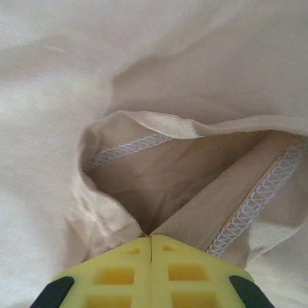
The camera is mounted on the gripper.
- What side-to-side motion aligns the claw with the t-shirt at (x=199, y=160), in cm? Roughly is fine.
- right by 2 centimeters
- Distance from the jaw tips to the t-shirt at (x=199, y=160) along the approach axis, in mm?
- 26 millimeters
